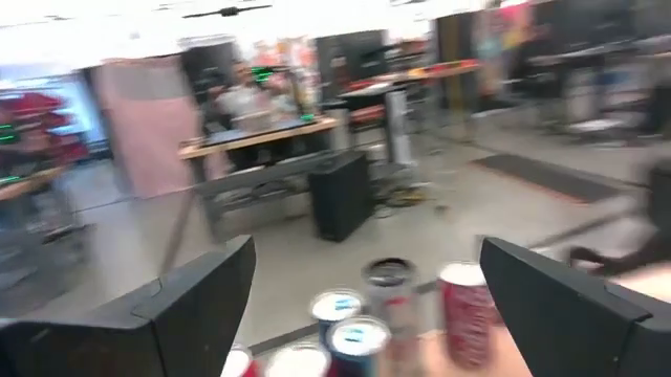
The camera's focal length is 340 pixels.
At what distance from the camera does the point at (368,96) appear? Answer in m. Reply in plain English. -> About 3.28 meters.
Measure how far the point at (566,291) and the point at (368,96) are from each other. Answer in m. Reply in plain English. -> Around 3.35 meters, point to point.
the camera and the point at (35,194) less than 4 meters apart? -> Yep.
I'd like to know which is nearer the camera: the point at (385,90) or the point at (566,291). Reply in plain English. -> The closer one is the point at (566,291).
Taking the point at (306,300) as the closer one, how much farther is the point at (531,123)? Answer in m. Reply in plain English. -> Approximately 2.89 meters.
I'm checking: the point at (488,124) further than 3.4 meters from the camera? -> Yep.
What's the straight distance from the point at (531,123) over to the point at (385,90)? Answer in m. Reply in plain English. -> The distance is about 2.88 meters.
